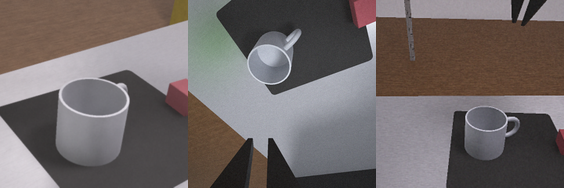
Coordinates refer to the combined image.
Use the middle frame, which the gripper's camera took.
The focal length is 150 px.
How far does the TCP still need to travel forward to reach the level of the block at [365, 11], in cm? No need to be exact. 19 cm
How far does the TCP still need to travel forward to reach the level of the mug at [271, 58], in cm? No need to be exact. 26 cm
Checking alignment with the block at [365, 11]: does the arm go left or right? right
